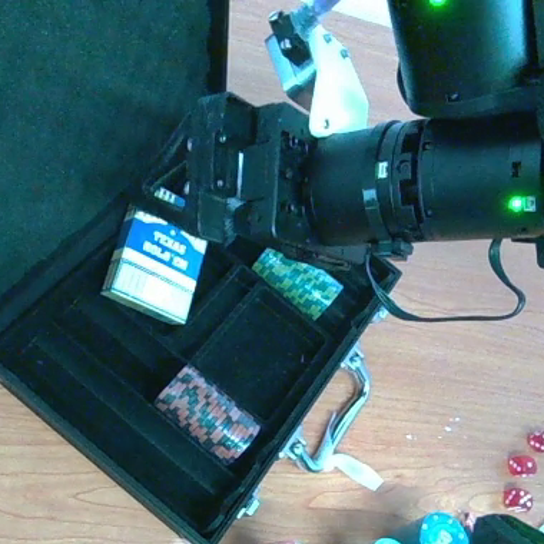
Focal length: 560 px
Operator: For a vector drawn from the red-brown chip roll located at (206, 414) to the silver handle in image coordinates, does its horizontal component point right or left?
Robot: right
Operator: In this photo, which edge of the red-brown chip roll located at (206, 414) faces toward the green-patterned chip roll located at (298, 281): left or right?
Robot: right
